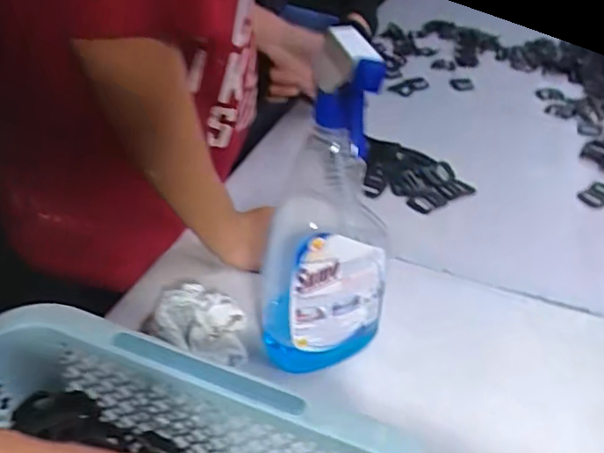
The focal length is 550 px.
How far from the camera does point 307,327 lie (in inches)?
16.92

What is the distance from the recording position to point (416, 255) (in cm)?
57.0

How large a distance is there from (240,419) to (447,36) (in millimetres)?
881

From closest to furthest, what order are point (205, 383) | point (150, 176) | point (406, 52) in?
1. point (205, 383)
2. point (150, 176)
3. point (406, 52)

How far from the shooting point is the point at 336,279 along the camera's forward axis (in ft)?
1.337

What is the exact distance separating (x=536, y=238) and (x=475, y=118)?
298 mm

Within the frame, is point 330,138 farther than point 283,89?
No

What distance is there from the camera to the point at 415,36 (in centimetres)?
104.2

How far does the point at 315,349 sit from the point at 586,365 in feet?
0.759

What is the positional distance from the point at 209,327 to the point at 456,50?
0.738 meters

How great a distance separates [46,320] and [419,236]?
386 mm

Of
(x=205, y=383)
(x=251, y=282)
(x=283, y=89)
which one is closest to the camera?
(x=205, y=383)

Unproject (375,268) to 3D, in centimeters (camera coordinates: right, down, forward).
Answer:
(5.7, 3.2, 42.5)

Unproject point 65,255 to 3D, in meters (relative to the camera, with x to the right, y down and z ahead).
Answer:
(-0.244, 0.029, 0.563)

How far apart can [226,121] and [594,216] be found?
43.3cm

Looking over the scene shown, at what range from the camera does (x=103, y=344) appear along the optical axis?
0.337 m

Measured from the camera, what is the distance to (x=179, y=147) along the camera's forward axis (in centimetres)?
41.2

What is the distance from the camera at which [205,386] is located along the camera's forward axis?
1.035ft

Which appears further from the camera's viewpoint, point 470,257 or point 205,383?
point 470,257

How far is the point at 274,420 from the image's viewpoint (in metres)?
0.301

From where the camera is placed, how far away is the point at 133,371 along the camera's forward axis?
1.104 feet

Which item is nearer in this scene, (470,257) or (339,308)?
(339,308)

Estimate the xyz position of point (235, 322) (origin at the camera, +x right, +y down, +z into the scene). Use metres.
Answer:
(-0.059, 0.086, 0.489)
